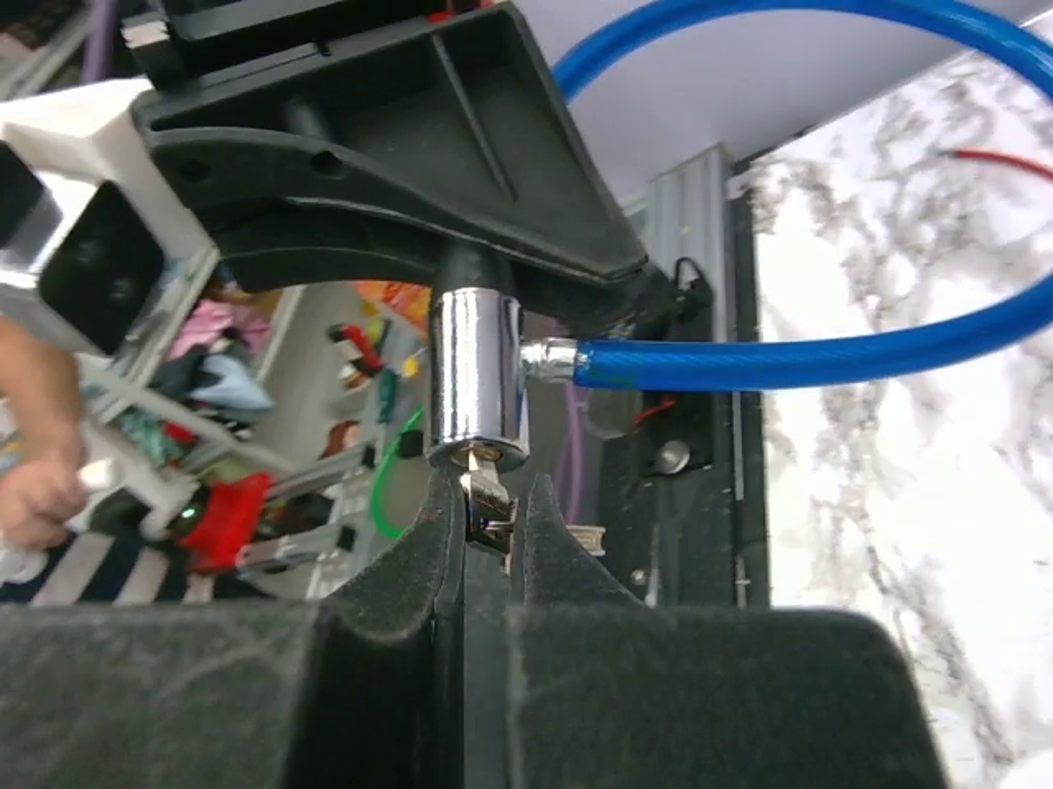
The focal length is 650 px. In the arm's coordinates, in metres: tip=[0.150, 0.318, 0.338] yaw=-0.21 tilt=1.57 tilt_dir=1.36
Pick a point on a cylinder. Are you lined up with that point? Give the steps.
Cylinder: at (477, 395)
Where the gripper would land if lowered vertically: (504, 483)
Offset right in the picture ≈ 0.010 m (measured parallel to the ground, though from here the point appears left of the landing spot)
Offset up in the picture ≈ 0.008 m
Picture right, in the arm's axes = (cos(yaw), sin(yaw)) = (cos(-0.21), sin(-0.21)) = (0.978, -0.208)
Picture up, in the arm's axes = (-sin(yaw), cos(yaw)) = (0.208, 0.978)
Move = offset right · picture right + offset up · picture up = 0.010 · (0.978, -0.208) + 0.008 · (0.208, 0.978) = (0.011, 0.006) m
Goal = tip + move = (0.150, 0.318) + (0.011, 0.006) = (0.161, 0.324) m
Distance to move = √(0.011² + 0.006²) = 0.013 m
Lined up (within 0.02 m)? 0.013 < 0.02, so yes
